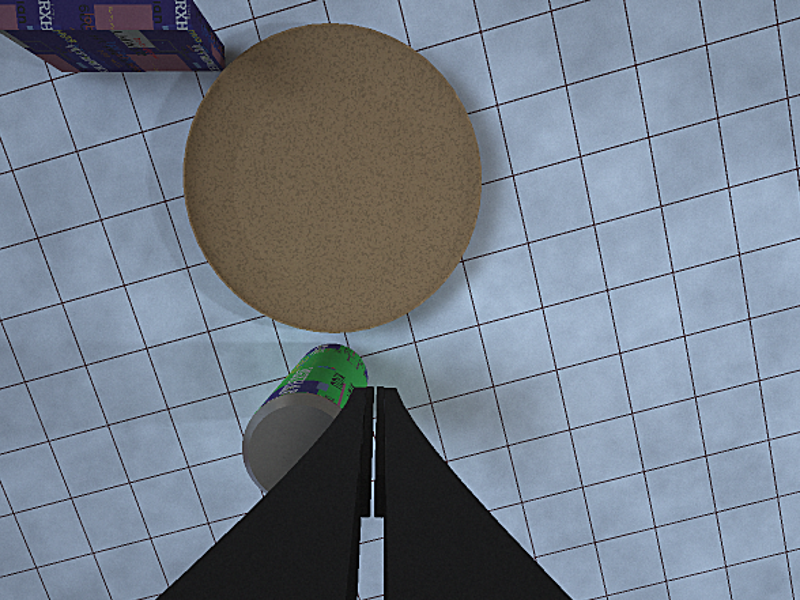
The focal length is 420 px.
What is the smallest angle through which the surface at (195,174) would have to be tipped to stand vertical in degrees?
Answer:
63
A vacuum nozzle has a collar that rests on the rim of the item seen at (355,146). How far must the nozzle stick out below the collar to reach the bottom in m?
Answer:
0.012
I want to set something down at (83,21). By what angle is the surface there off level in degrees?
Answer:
1
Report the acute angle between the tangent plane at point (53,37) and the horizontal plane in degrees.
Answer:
90
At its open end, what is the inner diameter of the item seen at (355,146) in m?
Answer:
0.199
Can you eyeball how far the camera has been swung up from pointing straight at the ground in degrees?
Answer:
5
